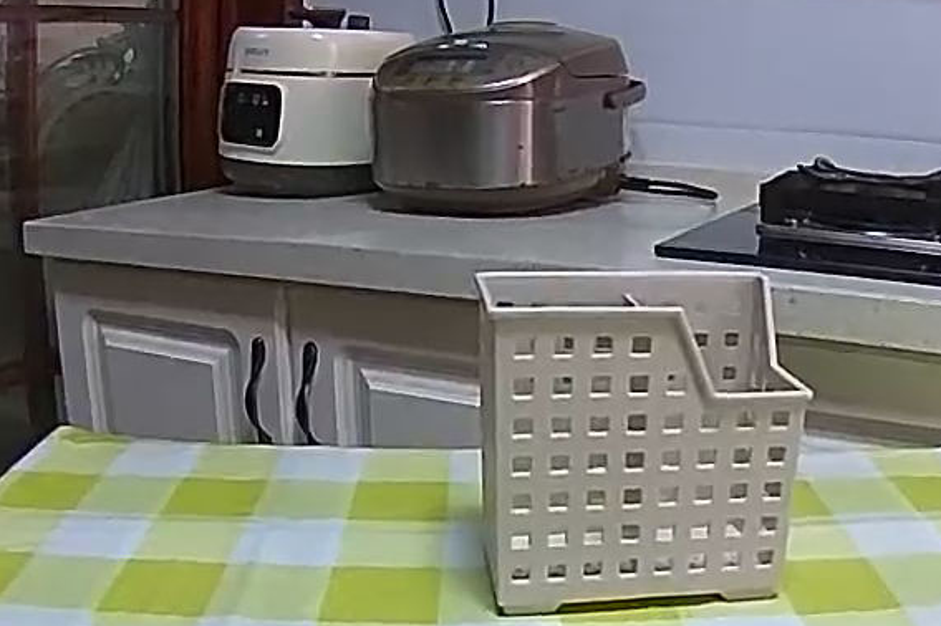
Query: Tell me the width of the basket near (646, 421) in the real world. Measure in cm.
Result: My estimate is 14.7 centimeters.
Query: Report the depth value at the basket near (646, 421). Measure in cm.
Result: Looks like 45.2 centimeters.
